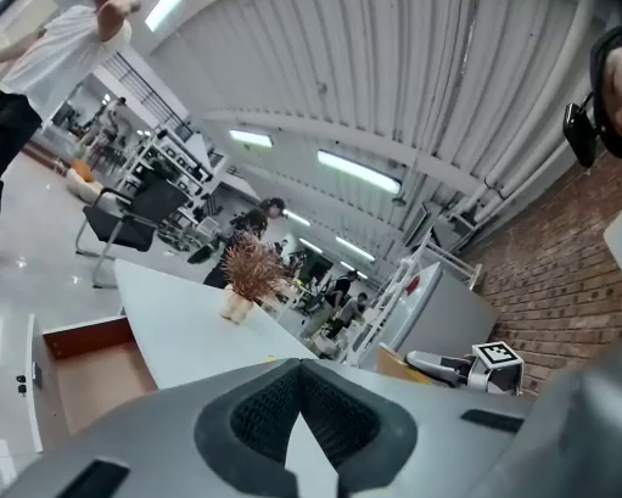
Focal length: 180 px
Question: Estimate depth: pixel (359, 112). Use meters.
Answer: Roughly 1.955 meters from the viewpoint.

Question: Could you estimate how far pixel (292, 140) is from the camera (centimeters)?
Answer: It's roughly 315.6 centimeters from the lens.

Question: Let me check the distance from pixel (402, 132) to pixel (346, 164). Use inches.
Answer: Roughly 31.7 inches.

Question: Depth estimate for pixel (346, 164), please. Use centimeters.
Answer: Around 237.5 centimeters.

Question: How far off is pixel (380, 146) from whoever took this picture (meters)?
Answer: It's about 2.064 meters away.

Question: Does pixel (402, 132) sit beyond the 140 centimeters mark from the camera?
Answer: Yes.

